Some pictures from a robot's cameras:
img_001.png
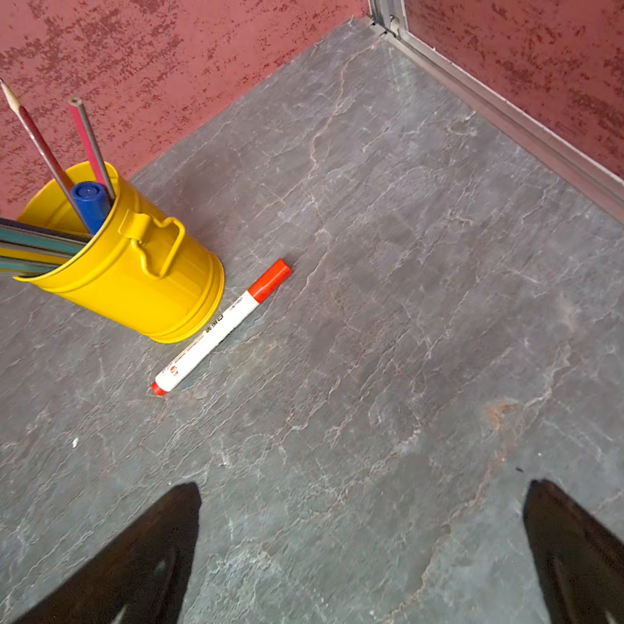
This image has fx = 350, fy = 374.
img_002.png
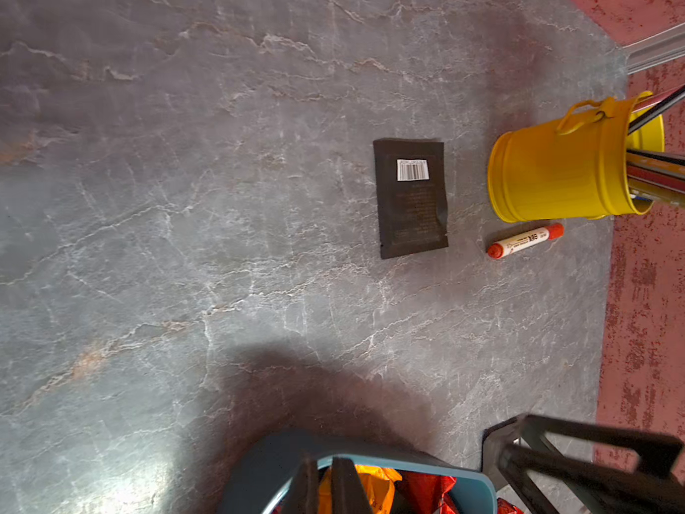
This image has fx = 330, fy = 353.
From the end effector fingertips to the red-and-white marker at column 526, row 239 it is 14.9 inches.
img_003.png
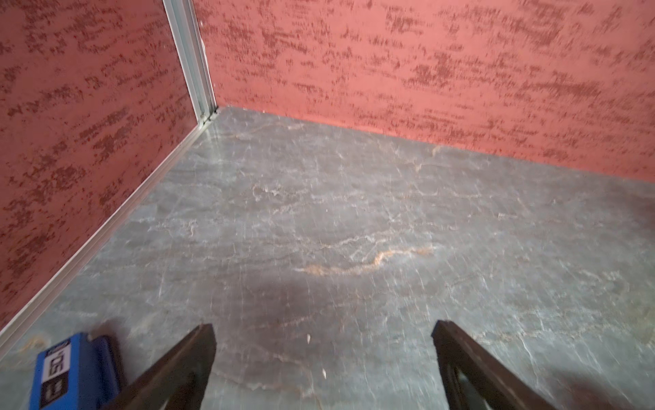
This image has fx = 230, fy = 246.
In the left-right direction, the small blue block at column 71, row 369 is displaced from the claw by 6.5 inches to the left.
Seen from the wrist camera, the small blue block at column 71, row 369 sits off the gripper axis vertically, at 2.8 inches down.
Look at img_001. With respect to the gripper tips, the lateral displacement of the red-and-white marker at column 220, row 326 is 4.5 inches to the left.
